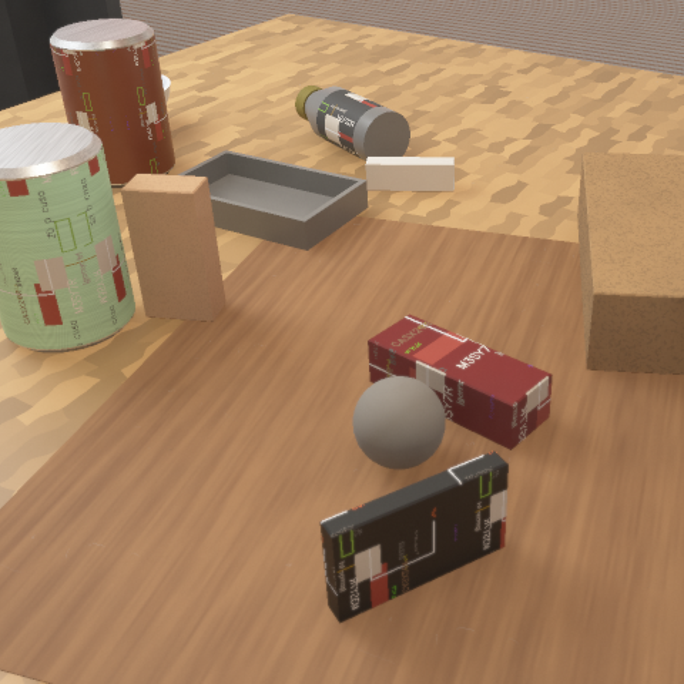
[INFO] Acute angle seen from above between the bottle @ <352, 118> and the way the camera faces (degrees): 31 degrees
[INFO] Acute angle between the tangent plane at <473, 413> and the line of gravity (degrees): 0 degrees
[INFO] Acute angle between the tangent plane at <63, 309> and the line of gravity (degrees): 0 degrees
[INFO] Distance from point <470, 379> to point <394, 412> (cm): 5.4cm
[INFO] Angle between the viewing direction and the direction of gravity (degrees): 57 degrees
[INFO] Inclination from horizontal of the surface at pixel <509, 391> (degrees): 0 degrees
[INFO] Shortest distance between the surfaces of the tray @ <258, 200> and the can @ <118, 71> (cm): 4.2cm
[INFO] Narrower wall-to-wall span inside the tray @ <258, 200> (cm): 6.8cm
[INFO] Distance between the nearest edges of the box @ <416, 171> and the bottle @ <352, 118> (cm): 2.0cm
